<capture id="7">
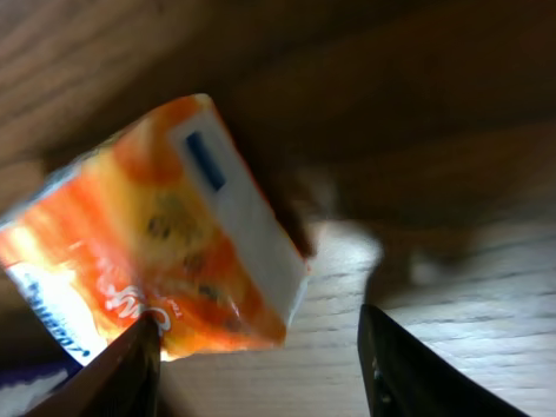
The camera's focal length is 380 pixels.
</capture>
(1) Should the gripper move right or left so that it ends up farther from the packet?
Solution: right
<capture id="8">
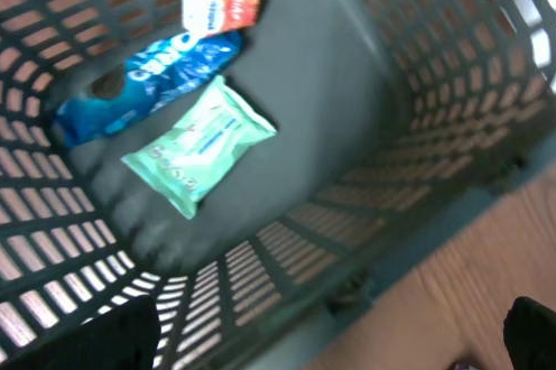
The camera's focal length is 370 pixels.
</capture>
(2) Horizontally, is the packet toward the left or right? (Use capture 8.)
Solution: left
